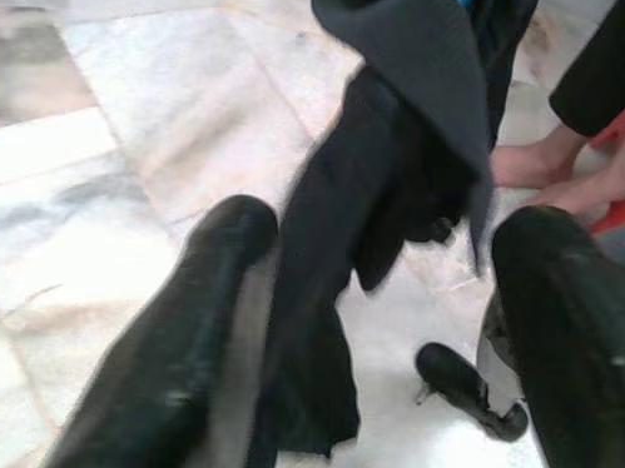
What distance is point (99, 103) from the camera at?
93.5cm
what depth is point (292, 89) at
98.5cm
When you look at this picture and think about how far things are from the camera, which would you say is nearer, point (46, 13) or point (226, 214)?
Point (226, 214)
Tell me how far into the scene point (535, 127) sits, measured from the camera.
99.0cm
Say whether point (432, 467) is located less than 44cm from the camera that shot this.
No
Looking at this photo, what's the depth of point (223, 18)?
104.6cm
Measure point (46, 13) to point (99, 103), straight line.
26.0cm
